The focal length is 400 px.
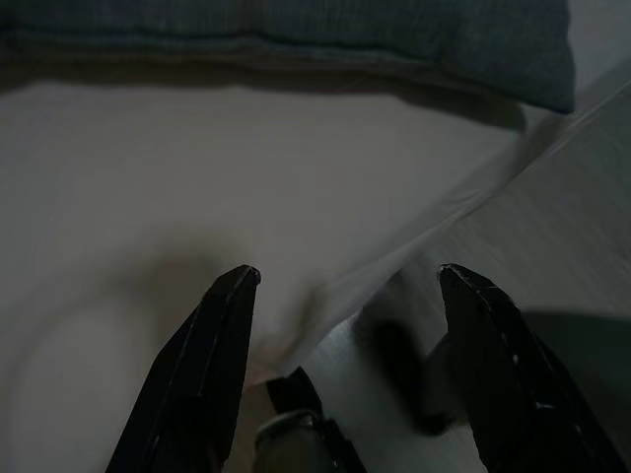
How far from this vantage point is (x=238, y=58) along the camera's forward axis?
7.64 inches

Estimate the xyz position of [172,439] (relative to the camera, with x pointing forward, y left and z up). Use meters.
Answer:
(0.064, 0.024, -0.033)

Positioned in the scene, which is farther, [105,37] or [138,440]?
[105,37]

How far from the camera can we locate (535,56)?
180mm

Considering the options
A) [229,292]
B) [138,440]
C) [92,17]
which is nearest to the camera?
[138,440]

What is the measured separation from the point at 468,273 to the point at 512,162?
0.17 metres

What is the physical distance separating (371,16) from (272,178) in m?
0.09

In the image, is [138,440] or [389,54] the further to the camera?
[389,54]

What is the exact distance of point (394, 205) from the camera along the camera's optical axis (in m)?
0.22

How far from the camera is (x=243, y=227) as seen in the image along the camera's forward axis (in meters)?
0.20

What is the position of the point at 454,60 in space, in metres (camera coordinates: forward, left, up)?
(0.181, -0.061, 0.079)

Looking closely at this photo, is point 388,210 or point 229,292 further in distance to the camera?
point 388,210

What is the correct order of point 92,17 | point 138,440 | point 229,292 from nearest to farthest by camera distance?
point 138,440 < point 229,292 < point 92,17

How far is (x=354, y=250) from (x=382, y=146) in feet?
0.20

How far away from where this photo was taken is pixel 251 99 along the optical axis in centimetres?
21.9

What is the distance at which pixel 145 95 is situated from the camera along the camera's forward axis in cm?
21.2

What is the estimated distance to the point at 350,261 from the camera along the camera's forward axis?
21.0 centimetres

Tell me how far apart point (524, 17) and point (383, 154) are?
8.7 cm

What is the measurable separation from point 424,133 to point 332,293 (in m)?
0.10

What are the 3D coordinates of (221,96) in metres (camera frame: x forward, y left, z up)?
(0.217, 0.053, 0.076)

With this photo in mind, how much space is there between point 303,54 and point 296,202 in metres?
0.07

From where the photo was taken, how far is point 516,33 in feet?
0.56

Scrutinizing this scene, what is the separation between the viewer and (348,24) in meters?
0.17
